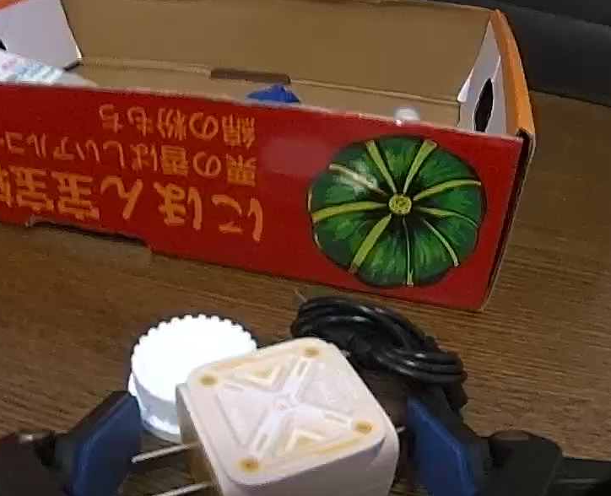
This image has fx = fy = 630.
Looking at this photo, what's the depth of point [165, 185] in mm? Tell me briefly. Roughly 224 millimeters from the viewpoint.
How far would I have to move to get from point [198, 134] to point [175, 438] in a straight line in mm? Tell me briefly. It comes to 100 millimeters.
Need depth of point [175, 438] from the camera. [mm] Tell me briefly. I'd say 165 millimeters.
